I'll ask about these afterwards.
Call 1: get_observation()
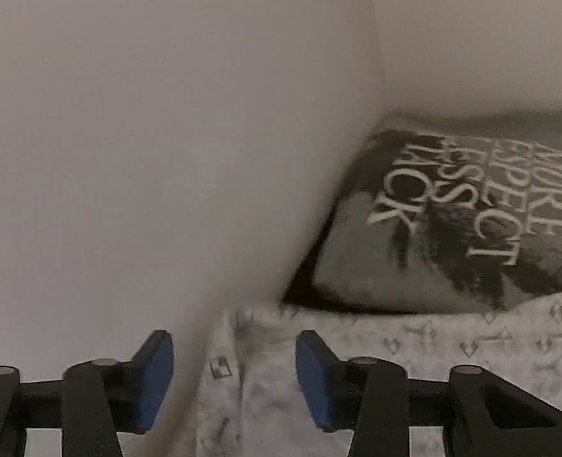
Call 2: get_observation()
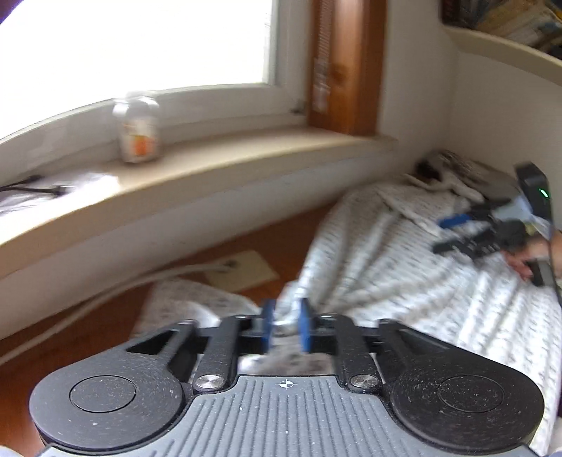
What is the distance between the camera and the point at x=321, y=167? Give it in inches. Around 15.2 in
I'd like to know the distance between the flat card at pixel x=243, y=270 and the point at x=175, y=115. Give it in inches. Around 8.7 in
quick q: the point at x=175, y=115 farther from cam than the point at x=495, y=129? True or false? False
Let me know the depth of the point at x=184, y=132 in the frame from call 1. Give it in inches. Around 8.6 in
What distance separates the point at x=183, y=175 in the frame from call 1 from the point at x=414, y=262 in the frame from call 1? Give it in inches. Around 6.2 in
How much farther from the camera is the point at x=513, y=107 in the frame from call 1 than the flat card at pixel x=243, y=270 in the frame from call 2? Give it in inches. 6.3 in
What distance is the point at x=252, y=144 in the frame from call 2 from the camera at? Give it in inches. Around 12.1 in
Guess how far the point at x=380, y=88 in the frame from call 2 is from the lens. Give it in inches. Around 14.9 in
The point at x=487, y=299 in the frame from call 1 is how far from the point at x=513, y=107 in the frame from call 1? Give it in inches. Around 10.7 in
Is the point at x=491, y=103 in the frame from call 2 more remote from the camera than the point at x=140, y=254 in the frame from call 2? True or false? True
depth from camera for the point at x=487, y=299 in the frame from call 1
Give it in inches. Around 10.3 in
